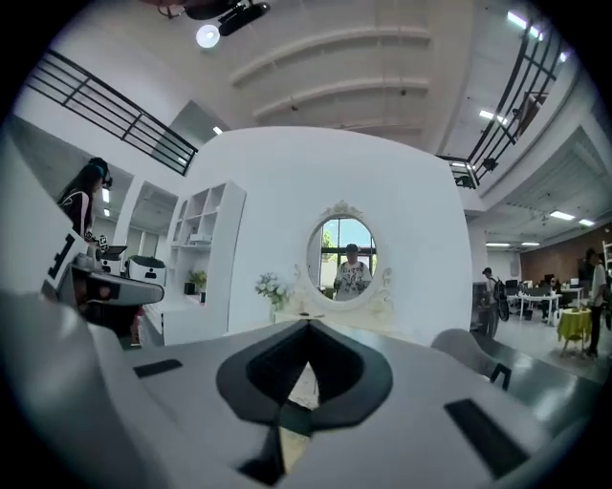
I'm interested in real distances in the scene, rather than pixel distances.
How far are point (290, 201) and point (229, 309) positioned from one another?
106.4 centimetres

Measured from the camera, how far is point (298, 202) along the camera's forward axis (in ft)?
3.51

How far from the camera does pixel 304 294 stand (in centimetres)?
92.2

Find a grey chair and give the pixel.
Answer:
(469, 351)

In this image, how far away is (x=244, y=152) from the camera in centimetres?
146.7

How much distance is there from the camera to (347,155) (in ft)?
3.38

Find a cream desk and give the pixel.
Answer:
(382, 329)

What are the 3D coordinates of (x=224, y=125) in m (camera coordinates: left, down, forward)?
(2.482, -3.598, 3.092)

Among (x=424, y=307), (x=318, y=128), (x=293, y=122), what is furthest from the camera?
(x=293, y=122)

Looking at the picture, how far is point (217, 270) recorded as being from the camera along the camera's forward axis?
3.562ft

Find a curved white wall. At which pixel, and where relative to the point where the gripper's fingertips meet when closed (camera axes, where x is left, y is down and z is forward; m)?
(287, 181), offset (0.179, -0.619, 1.045)

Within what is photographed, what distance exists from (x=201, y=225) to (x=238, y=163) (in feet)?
2.79

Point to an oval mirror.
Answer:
(344,256)

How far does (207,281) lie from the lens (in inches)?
39.24

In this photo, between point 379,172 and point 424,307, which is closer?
point 424,307

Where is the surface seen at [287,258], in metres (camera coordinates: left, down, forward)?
(0.156, 0.070, 1.014)

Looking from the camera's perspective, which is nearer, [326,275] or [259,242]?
[326,275]

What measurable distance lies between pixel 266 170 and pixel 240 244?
74.5cm

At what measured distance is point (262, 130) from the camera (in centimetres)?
148.0

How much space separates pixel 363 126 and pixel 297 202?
4.48 metres

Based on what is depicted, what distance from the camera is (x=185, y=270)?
4.324 ft
